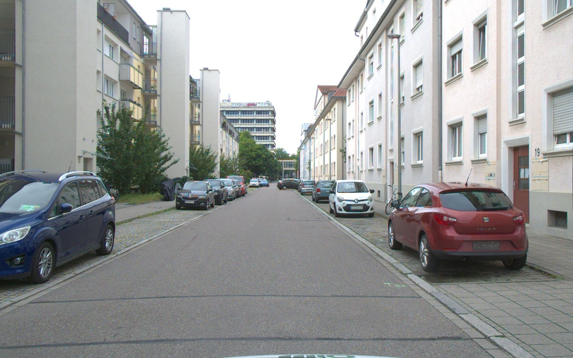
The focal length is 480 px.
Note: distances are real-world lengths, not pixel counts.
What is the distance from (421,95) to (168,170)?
95.2 feet

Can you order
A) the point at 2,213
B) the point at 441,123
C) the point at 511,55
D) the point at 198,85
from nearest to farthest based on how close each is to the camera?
1. the point at 2,213
2. the point at 511,55
3. the point at 441,123
4. the point at 198,85

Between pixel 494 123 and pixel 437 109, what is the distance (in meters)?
5.02

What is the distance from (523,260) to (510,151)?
7.48 metres

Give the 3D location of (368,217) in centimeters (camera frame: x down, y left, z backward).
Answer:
(158, -310, -1927)

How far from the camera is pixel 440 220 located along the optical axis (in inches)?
307

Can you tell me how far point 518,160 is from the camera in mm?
14233

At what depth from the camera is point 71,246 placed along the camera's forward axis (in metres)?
8.37

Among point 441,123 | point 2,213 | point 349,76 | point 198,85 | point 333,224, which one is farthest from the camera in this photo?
point 198,85

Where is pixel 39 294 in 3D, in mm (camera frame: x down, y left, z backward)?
(1568, 3512, -6730)

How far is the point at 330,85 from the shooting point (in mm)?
77364

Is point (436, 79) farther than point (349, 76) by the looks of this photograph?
No

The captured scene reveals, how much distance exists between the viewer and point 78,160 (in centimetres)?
2080

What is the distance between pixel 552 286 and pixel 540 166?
21.8ft

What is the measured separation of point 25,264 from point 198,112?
236 ft

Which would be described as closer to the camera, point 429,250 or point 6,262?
point 6,262

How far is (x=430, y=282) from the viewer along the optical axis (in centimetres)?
701

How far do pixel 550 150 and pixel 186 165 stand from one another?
3706cm

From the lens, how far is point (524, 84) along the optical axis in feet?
44.7

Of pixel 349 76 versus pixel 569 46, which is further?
pixel 349 76

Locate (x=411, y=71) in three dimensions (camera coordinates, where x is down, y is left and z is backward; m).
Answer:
(-4.78, -5.78, -23.17)

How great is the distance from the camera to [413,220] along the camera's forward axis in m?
8.93

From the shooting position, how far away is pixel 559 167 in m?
11.6
